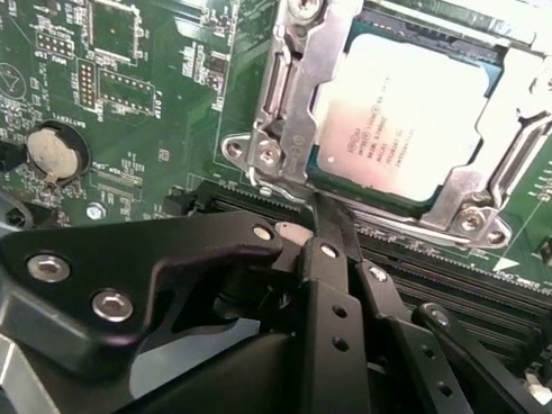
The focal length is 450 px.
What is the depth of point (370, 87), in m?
0.126
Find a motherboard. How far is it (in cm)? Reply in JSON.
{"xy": [137, 44], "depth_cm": 14.1}
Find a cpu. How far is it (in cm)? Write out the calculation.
Pixel: (403, 117)
Edges: (328, 98), (478, 142)
Apparent span = sqrt((478 - 328)^2 + (142 - 98)^2) = 156 px
Real span ≈ 4.6 cm
Distance from the camera = focal length * real span / apparent span = 450 * 4.6 / 156 = 13.3 cm
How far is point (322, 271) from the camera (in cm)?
11.2
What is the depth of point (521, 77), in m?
0.118
